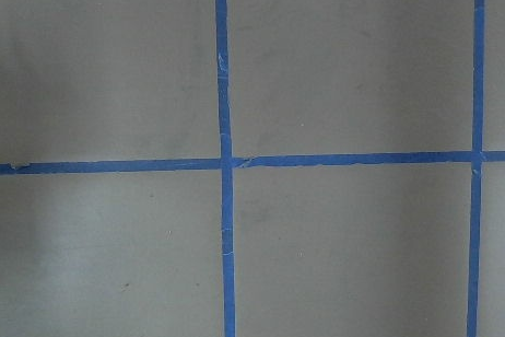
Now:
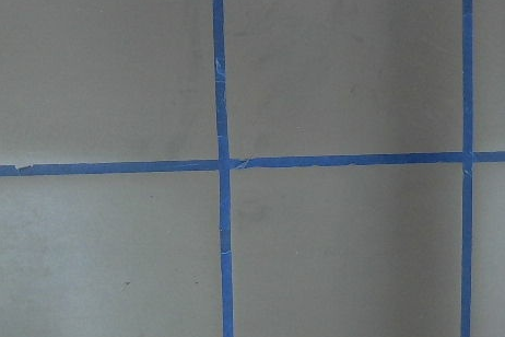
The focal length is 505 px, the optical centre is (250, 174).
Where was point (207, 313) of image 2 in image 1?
[208, 315]
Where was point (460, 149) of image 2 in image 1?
[469, 148]
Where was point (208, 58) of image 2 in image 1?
[210, 53]
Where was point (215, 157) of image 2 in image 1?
[218, 155]
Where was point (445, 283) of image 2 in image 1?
[452, 285]
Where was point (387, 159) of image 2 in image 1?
[394, 158]
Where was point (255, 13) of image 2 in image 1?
[259, 7]
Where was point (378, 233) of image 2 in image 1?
[384, 234]
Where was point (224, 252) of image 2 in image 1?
[226, 253]
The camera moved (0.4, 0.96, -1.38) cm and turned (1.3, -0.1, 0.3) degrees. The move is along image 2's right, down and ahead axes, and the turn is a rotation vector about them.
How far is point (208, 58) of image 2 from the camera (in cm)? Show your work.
Same point in image 1: (210, 53)
Lens distortion: small
Corrected for the turn = (210, 53) rotated by (-1.3, 0.1, -0.3) degrees = (210, 65)
Shift in y = 65 - 58 = 7 px, too small to triangulate
Depth by eye ≈ 46.8 cm
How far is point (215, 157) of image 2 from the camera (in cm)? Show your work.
Same point in image 1: (218, 155)
Lens distortion: small
Corrected for the turn = (218, 155) rotated by (-1.3, 0.1, -0.3) degrees = (219, 167)
Shift in y = 167 - 157 = 10 px
Pixels from centre = 167 - 174 = -7 px
Depth = (focal length · move down - pixels from centre · move ahead) / shift = (505 · 0.96 - (-7) · (-1.38)) / 10 = (484.8 - 9.66) / 10 = 475.14 / 10 = 47.5 cm
